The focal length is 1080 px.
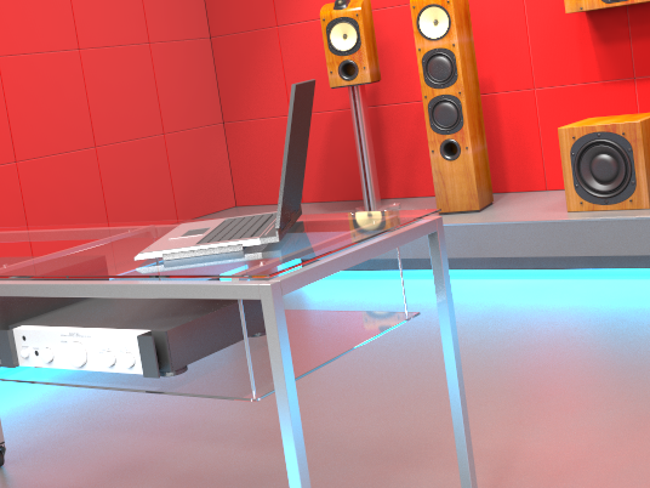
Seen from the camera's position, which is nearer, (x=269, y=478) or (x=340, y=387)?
(x=269, y=478)

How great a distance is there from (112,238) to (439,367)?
1.42 metres

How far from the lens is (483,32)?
522 cm

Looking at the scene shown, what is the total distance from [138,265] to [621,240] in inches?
106

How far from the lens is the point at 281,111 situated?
605 centimetres

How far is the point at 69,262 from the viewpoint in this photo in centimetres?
212

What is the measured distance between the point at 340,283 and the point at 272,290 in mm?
3307

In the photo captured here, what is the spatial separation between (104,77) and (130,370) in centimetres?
384

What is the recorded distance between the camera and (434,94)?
482 centimetres

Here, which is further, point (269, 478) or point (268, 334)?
point (269, 478)

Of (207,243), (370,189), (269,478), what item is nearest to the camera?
(207,243)

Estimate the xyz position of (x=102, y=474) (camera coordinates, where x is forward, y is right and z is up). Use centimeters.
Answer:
(296, -60, -62)

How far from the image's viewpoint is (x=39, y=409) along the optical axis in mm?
3671

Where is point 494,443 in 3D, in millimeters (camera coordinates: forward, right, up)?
(2739, 429, -504)

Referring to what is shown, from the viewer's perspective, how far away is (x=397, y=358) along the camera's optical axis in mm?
3628

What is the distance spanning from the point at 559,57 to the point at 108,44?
2.32 metres

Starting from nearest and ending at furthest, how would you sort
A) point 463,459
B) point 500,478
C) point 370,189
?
1. point 463,459
2. point 500,478
3. point 370,189

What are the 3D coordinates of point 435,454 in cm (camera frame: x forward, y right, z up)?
(273, 28, -53)

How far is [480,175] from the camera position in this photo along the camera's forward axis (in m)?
4.90

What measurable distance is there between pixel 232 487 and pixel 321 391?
72 cm

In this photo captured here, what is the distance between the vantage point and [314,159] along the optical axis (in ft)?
19.6

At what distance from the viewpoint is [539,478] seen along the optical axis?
2.48 meters

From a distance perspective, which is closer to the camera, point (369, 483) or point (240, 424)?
point (369, 483)
